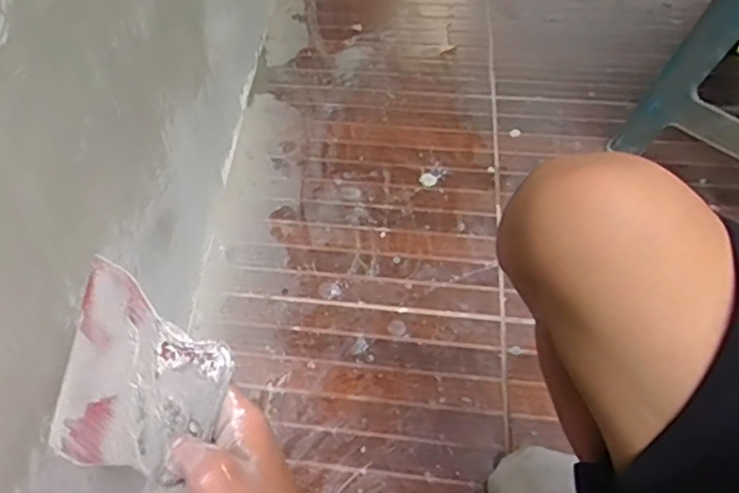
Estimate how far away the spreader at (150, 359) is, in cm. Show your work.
Opposite edges: (126, 269), (77, 465)
Actual span ~ 11.4 cm
Apparent span = sqrt((126 - 77)**2 + (465 - 269)**2) = 202 px
Focal length ~ 620 px
Distance = focal length * actual span / apparent span = 620 * 11.4 / 202 = 35.0 cm
